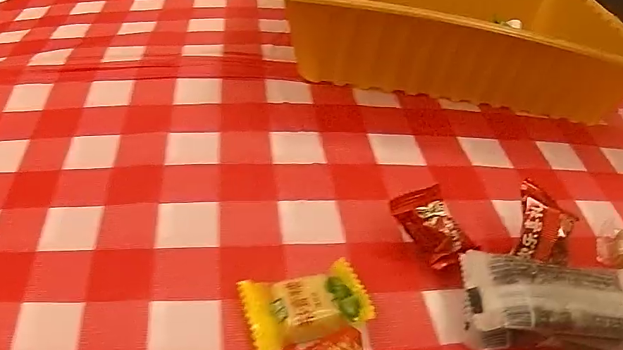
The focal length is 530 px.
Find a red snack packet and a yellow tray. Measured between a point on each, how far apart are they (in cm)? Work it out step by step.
Red snack packet: at (422, 213), depth ≈ 22.2 cm
Yellow tray: at (379, 13), depth ≈ 27.2 cm
Gap in the image plane ≈ 11.6 cm
Depth gap = 27.2 − 22.2 = 5.0 cm
Distance = √(gap in the image plane² + depth gap²) = √(11.6² + 5.0²) = 12.6 cm
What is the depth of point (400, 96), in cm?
33.0
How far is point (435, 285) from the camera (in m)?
0.22
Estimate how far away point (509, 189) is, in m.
0.28
